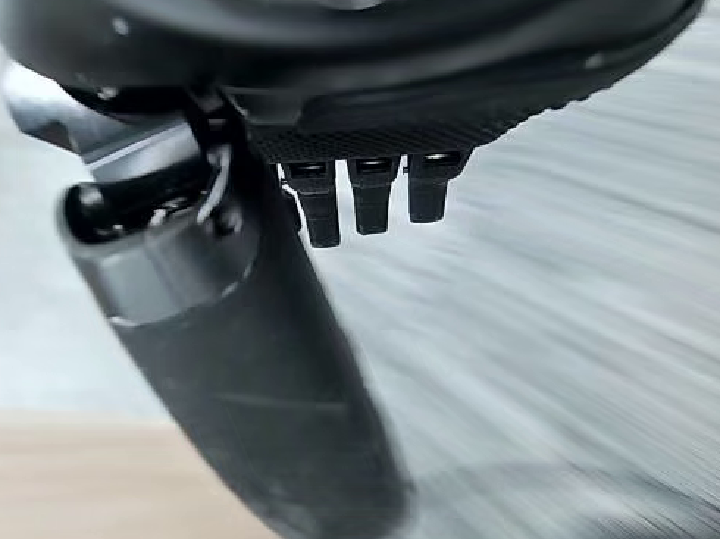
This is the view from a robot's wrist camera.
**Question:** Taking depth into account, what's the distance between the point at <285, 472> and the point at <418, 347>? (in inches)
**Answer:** 23.2 in

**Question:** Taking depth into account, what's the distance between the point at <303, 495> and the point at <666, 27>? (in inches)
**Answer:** 3.5 in

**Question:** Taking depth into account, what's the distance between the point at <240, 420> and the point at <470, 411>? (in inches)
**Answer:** 22.6 in

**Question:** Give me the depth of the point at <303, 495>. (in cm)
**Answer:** 8.5 cm

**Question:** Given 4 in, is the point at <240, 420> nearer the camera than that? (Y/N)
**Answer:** Y

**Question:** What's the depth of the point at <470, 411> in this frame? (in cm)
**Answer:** 59.7 cm

